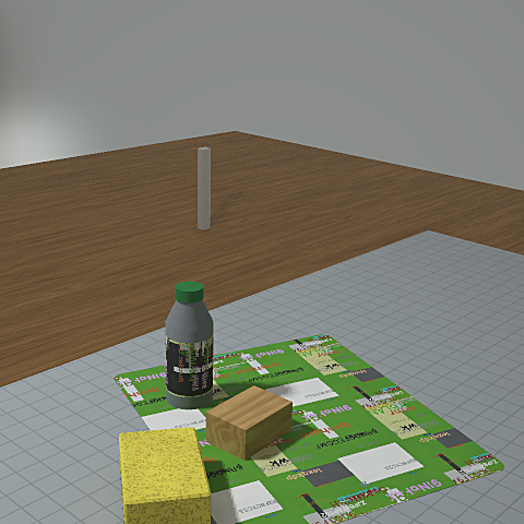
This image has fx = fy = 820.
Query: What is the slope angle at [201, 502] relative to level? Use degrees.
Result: ~89°.
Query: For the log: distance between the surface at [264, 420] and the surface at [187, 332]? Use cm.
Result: ~12.5 cm.
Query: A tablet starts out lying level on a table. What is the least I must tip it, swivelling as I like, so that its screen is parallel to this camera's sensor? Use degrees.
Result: ~71°.
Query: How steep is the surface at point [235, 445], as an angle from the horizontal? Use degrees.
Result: ~90°.
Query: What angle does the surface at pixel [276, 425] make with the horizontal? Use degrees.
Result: ~90°.
